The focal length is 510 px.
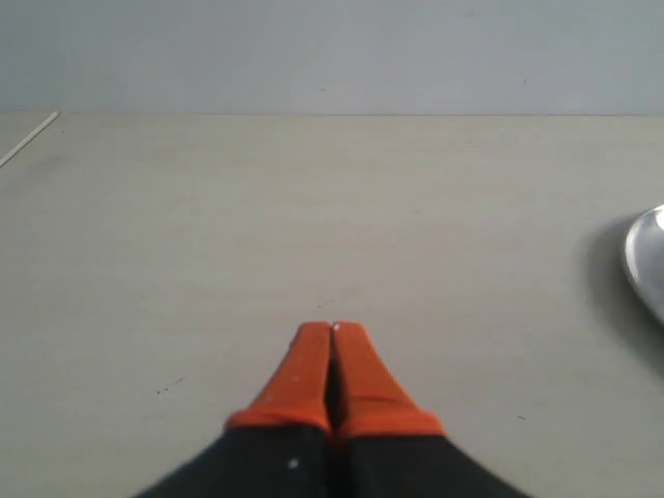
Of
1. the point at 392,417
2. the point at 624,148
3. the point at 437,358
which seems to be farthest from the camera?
the point at 624,148

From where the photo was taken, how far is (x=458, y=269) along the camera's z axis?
414 millimetres

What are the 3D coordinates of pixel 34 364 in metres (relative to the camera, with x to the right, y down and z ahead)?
(-0.193, 0.091, 0.338)

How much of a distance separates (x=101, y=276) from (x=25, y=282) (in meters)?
0.057

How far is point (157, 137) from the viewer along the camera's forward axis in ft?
2.017

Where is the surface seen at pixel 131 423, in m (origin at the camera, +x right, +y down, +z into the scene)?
(-0.117, 0.116, 0.302)

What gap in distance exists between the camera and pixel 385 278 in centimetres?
40.5

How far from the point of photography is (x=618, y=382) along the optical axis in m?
0.323

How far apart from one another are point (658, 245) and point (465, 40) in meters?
0.320

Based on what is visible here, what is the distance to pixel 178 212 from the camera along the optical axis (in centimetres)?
48.3

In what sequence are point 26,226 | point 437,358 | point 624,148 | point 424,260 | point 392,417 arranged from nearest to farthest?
point 392,417, point 437,358, point 424,260, point 26,226, point 624,148

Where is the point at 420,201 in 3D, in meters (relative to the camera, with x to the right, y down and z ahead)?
(0.088, -0.023, 0.497)

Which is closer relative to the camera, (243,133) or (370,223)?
(370,223)

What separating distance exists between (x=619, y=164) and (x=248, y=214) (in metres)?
0.400

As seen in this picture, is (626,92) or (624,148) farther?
(626,92)

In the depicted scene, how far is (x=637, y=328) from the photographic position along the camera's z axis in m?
0.360

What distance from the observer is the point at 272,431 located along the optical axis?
73 mm

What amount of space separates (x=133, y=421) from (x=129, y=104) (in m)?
0.470

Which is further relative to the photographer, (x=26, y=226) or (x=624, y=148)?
(x=624, y=148)

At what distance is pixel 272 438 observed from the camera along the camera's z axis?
0.233ft

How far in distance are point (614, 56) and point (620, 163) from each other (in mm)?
152

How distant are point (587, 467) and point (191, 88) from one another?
57.1 cm

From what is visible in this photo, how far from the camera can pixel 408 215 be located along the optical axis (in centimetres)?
47.7
